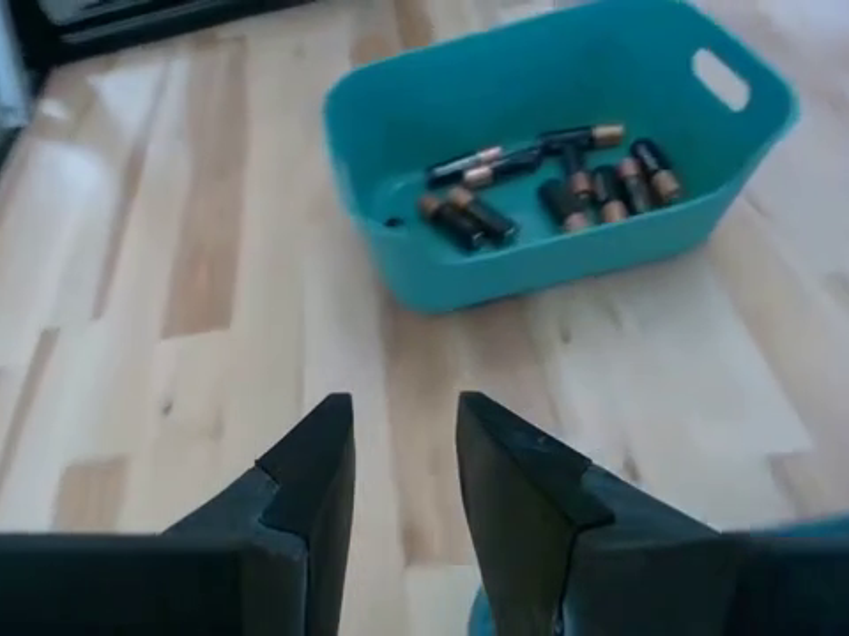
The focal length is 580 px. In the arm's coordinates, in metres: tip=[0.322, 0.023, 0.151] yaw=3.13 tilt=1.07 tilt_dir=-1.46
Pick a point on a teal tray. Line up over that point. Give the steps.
Teal tray: at (605, 62)
Going straight down, the gripper lands at: (462, 619)
Offset right in the image ≈ 0.124 m
Offset up in the image ≈ 0.284 m
Image right, in the arm's axes = (cos(yaw), sin(yaw)) = (cos(3.13), sin(3.13)) = (-1.000, 0.012)
Image up, in the arm's axes = (-sin(yaw), cos(yaw)) = (-0.012, -1.000)
Move = offset right * image right + offset up * image up = 0.124 * (-1.000, 0.012) + 0.284 * (-0.012, -1.000) = (-0.127, -0.283) m
New position = tip + move = (0.322, 0.023) + (-0.127, -0.283) = (0.195, -0.260) m
Length of the move = sqrt((-0.127)^2 + (-0.283)^2) = 0.310 m
Lined up before moving (within 0.02 m)? 0.310 >= 0.02, so no
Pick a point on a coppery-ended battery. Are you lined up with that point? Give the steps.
Coppery-ended battery: at (443, 214)
Going straight down, the gripper lands at: (462, 619)
Offset right in the image ≈ 0.016 m, ignoring height (the point only appears left of the landing spot because of the viewpoint)
Offset up in the image ≈ 0.211 m
Image right, in the arm's axes = (cos(yaw), sin(yaw)) = (cos(3.13), sin(3.13)) = (-1.000, 0.012)
Image up, in the arm's axes = (-sin(yaw), cos(yaw)) = (-0.012, -1.000)
Move = offset right * image right + offset up * image up = 0.016 * (-1.000, 0.012) + 0.211 * (-0.012, -1.000) = (-0.019, -0.211) m
New position = tip + move = (0.322, 0.023) + (-0.019, -0.211) = (0.303, -0.188) m
Length of the move = sqrt((-0.019)^2 + (-0.211)^2) = 0.212 m
Lined up (within 0.02 m)? 0.212 >= 0.02, so no
